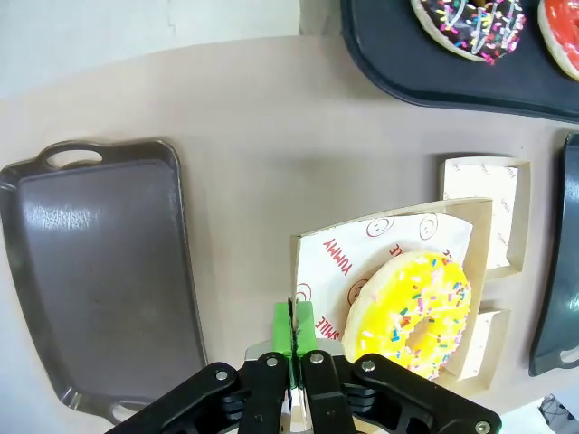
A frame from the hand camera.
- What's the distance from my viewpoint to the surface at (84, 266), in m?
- 0.359m
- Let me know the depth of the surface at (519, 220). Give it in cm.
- 35.9cm
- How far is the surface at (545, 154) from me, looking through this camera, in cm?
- 34.2cm
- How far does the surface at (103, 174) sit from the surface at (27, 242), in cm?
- 17.1cm
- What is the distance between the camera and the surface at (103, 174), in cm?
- 33.9cm
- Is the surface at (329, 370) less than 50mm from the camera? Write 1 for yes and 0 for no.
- 0
